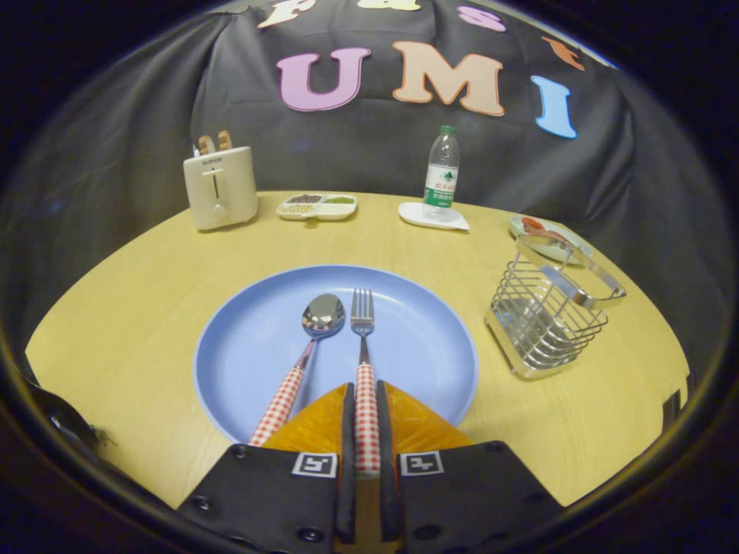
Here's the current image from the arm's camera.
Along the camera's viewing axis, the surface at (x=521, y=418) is 14.2 cm out.
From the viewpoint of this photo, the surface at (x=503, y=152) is 60.8 cm away.
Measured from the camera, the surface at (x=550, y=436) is 12.0 cm away.
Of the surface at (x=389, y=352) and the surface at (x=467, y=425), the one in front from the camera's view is the surface at (x=467, y=425).
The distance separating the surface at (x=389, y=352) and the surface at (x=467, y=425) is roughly 9.4 cm.
